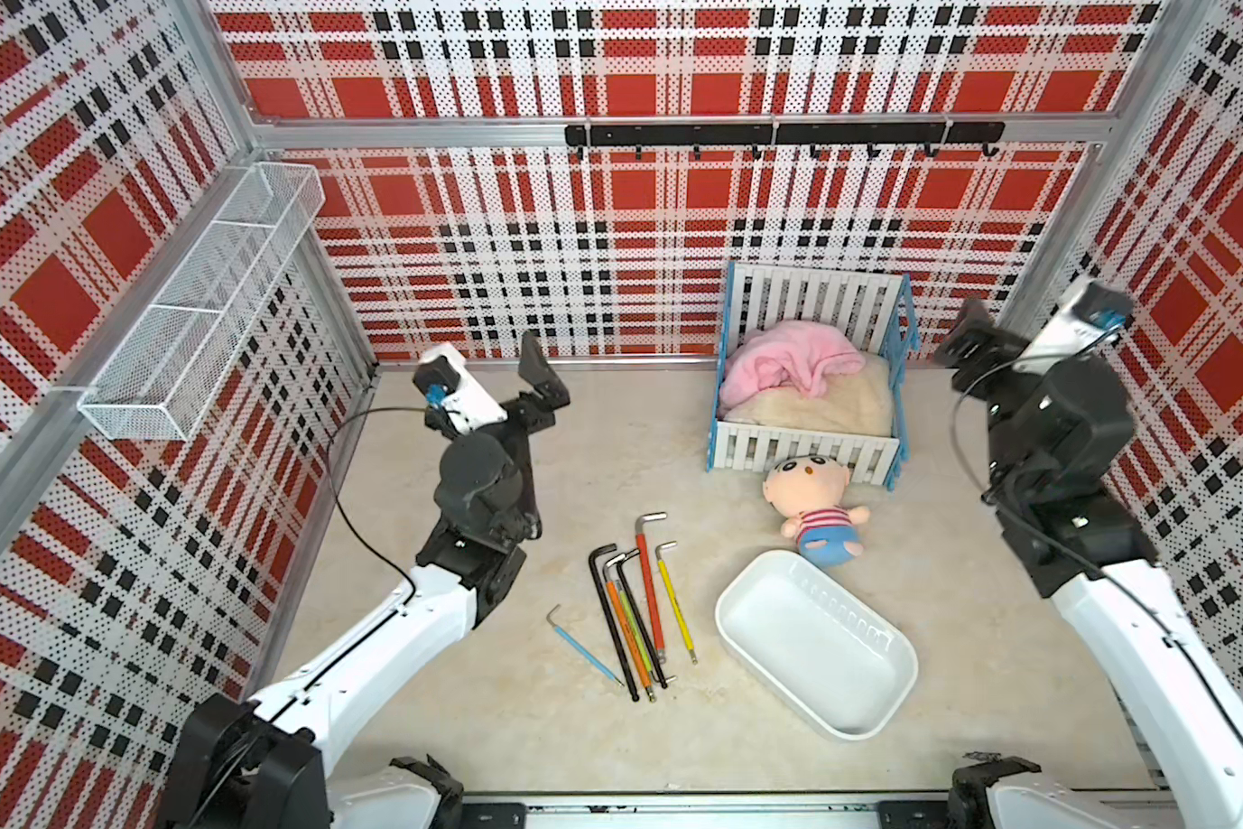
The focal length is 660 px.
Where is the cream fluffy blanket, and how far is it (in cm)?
(858, 399), 106.3 cm
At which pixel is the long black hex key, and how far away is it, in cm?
(592, 559), 97.3 cm
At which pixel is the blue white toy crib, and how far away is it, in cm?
(807, 376), 101.3 cm
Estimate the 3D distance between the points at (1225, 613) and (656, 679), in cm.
68.4
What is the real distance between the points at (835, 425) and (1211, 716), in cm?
64.1
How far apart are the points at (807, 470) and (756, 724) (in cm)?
34.9
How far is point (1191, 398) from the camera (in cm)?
82.0
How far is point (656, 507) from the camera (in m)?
1.035
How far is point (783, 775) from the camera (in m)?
0.793
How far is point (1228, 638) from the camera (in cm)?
77.3
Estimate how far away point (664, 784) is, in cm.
78.9
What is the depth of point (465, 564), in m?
0.591
